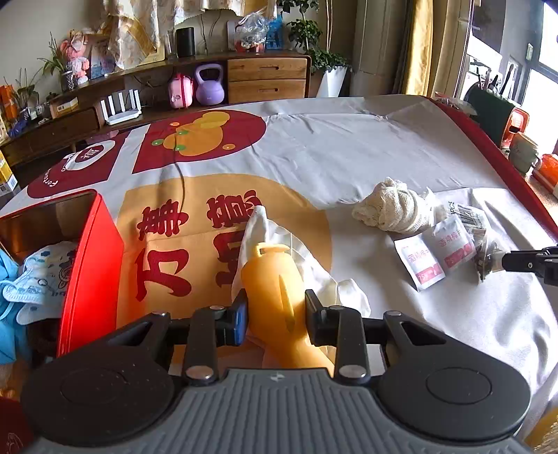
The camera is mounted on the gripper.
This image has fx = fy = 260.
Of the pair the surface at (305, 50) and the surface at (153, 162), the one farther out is the surface at (305, 50).
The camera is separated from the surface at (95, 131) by 49.9 inches.
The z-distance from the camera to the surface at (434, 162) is 14.6 inches.
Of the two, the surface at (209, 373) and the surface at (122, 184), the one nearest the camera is the surface at (209, 373).
